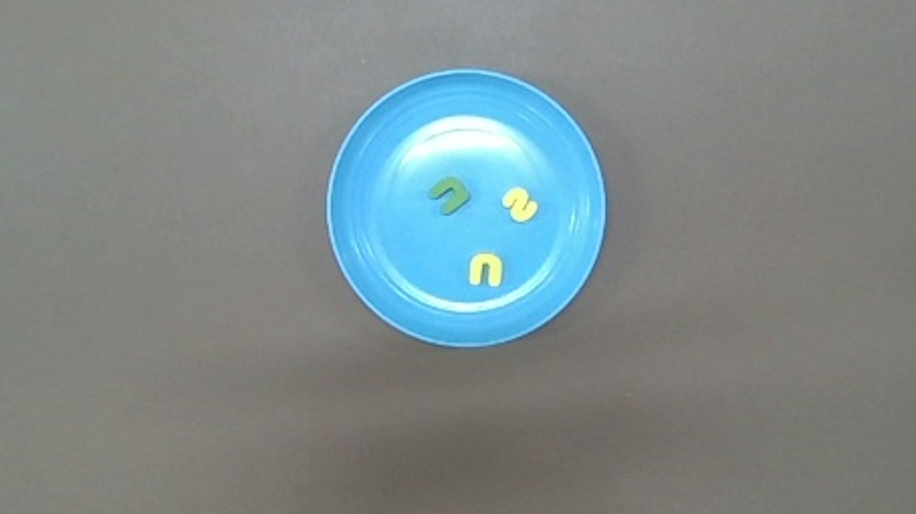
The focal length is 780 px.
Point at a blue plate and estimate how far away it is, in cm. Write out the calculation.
Position in the image: (410, 283)
Endpoints: (327, 209), (606, 209)
Size in pixels = 606 - 327 = 279 px
Real size ≈ 19.8 cm
Depth = focal length × real size / size in pixels = 780 × 19.8 / 279 = 55.4 cm
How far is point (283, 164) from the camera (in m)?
0.575
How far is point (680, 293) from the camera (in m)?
0.587
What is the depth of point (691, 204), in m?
0.577
